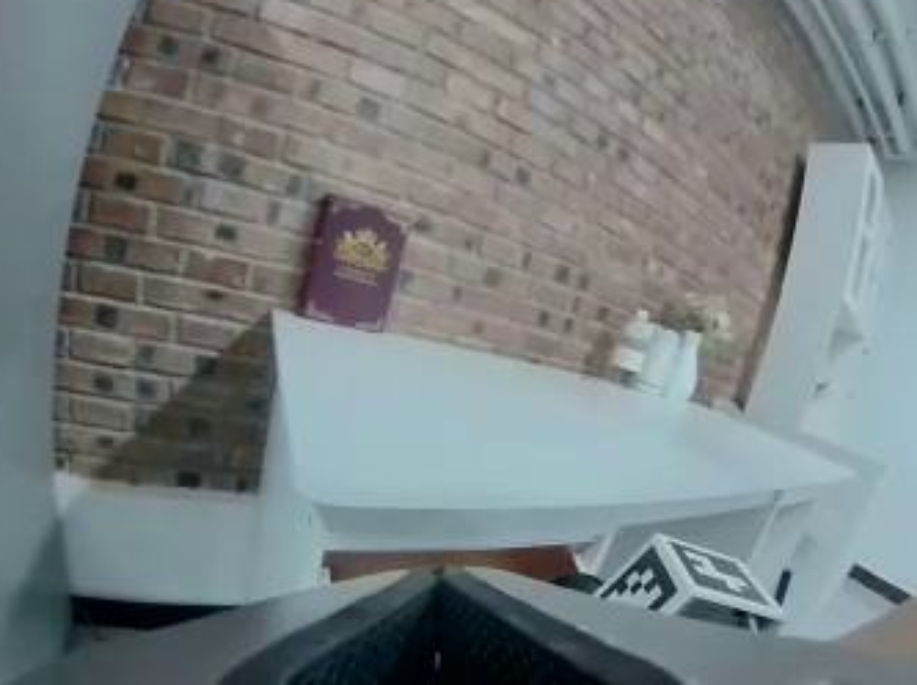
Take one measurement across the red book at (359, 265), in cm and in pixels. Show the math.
Actual size ≈ 15.2 cm
Edge pixels: (313, 255), (396, 274)
Apparent size = sqrt((396 - 313)^2 + (274 - 255)^2) = 85 px
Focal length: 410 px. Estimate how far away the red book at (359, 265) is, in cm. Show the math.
Distance from the camera = focal length * actual size / apparent size = 410 * 15.2 / 85 = 73.3 cm
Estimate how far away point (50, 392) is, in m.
0.56
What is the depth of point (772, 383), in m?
1.40
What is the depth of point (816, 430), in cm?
164.5
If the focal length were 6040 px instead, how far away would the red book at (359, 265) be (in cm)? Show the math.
Distance from the camera = focal length * actual size / apparent size = 6040 * 15.2 / 85 = 1080.1 cm
